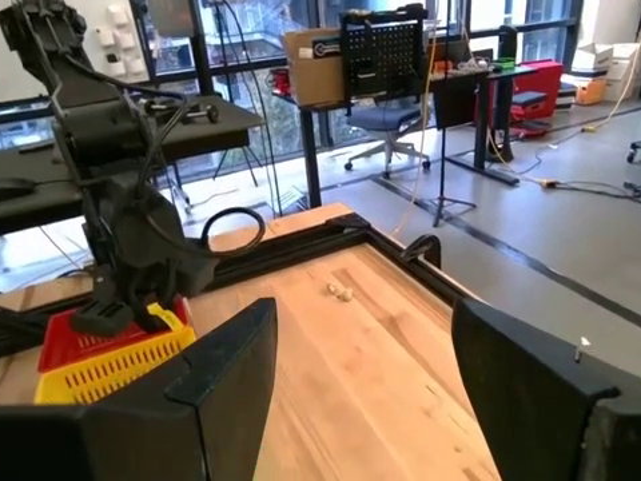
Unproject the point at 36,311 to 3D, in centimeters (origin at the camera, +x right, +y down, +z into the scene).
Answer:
(-39.7, 10.0, 60.7)

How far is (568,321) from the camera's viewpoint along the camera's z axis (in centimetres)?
179.5

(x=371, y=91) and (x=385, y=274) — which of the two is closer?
(x=385, y=274)

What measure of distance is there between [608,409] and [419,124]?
140.44 inches

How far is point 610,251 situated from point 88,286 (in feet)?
8.02

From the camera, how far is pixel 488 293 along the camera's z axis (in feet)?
6.65

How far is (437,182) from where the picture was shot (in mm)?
3237

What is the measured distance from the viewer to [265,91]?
3.44m

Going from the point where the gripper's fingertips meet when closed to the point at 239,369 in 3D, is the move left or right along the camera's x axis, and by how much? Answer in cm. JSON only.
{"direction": "left", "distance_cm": 2.7}

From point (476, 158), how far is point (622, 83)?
2.36 m

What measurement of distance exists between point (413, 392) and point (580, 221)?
101.68 inches

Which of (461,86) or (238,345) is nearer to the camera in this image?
(238,345)

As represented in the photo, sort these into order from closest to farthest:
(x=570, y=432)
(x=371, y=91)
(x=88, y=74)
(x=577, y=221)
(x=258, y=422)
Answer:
1. (x=570, y=432)
2. (x=258, y=422)
3. (x=88, y=74)
4. (x=371, y=91)
5. (x=577, y=221)

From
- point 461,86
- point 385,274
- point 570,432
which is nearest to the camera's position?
point 570,432

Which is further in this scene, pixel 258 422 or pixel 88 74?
pixel 88 74

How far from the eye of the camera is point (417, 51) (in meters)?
2.32

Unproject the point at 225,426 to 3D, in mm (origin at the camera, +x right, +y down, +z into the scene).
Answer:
(-15, 30, 69)

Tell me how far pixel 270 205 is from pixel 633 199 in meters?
2.41

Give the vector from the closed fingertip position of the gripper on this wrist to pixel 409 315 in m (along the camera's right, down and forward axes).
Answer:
(0.101, 0.078, 0.444)

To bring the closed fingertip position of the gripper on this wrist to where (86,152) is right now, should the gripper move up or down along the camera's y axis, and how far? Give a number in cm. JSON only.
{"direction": "up", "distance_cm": 9.9}

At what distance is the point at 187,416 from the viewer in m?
0.06

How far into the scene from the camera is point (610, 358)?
1.59 m

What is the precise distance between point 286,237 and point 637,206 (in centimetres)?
278.5

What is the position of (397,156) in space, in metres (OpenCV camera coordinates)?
(0.663, -0.719, 3.704)

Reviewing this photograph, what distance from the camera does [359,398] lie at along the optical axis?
1.455 feet

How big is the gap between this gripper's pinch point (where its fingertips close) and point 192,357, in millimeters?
50

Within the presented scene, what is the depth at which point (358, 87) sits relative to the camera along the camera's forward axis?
225.6cm
